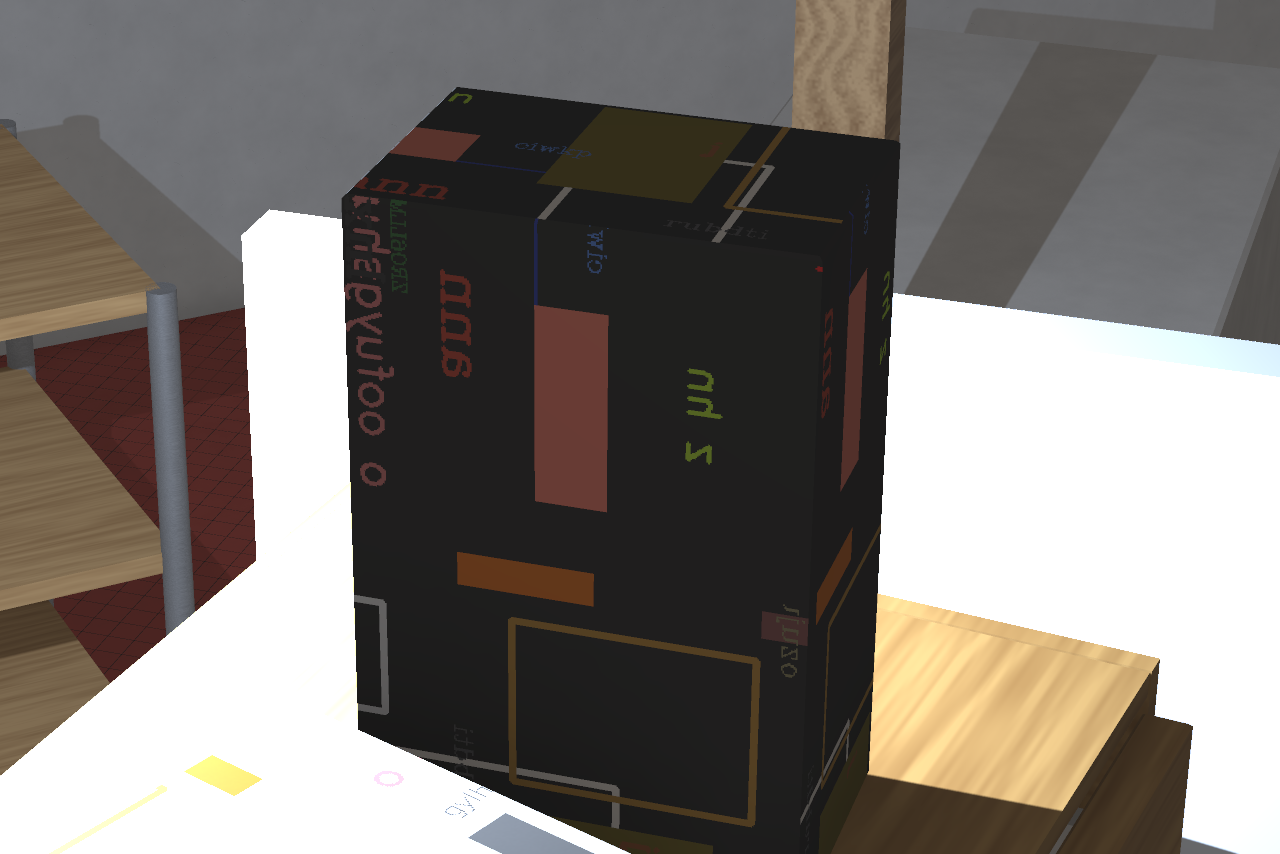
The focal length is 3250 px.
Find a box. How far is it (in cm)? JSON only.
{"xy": [623, 463], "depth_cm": 61.9}
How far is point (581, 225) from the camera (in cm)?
60.0
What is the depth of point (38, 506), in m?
1.856
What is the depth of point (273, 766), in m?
0.632
